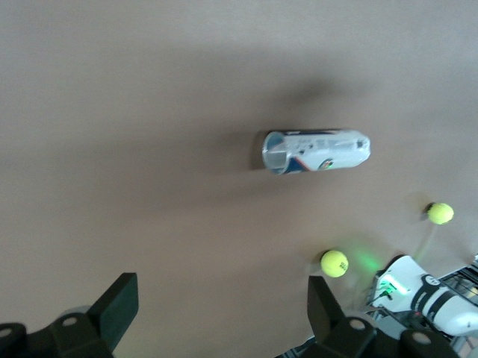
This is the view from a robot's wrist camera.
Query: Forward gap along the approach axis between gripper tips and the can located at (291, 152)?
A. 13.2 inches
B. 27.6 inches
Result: A.
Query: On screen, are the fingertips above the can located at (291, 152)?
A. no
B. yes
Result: A.
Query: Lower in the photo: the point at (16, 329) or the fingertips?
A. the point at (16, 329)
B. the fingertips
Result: A.
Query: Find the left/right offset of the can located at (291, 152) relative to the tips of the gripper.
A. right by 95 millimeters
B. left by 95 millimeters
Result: A.
